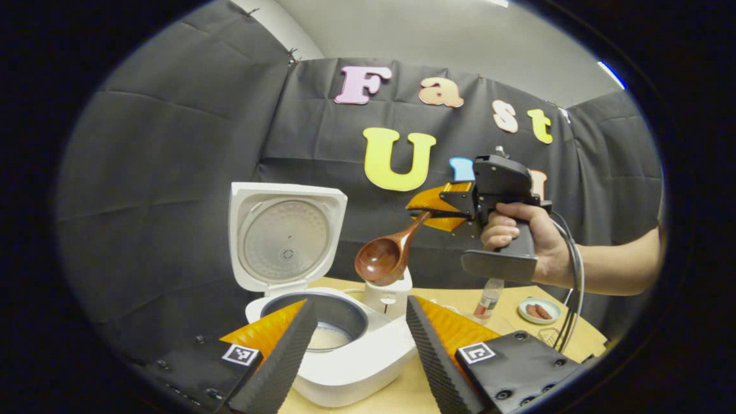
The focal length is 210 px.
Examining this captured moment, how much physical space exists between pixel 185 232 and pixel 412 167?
1.067 metres

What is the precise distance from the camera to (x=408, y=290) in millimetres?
548

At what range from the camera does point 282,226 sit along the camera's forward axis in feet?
1.259

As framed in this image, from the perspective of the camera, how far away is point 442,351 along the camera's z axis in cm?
6.8

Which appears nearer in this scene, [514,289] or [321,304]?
[321,304]

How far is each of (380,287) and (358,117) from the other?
0.913 metres

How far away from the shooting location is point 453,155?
3.196 feet

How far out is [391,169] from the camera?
3.272 feet

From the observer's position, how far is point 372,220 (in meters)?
1.000

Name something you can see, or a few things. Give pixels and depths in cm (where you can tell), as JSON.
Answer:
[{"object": "wooden spoon", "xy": [386, 258]}, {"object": "toaster", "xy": [386, 296], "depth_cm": 54.1}, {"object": "wire basket", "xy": [550, 336]}, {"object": "dish", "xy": [540, 310]}, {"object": "inner pot", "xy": [328, 319], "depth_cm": 48.4}, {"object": "small bottle", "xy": [489, 296], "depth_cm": 52.2}]

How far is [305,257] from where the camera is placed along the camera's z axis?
46.3cm

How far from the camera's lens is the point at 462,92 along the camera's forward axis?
0.938 metres

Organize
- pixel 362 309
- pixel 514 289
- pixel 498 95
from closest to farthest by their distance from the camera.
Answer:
pixel 362 309 < pixel 514 289 < pixel 498 95

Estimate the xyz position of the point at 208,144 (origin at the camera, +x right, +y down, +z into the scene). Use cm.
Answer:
(-64.1, -29.7, 60.8)

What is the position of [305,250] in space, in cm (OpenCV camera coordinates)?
(-14.5, 11.4, 45.4)

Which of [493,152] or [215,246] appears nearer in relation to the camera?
[215,246]

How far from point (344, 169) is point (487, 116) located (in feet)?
2.984

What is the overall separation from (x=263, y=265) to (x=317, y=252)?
0.144 metres
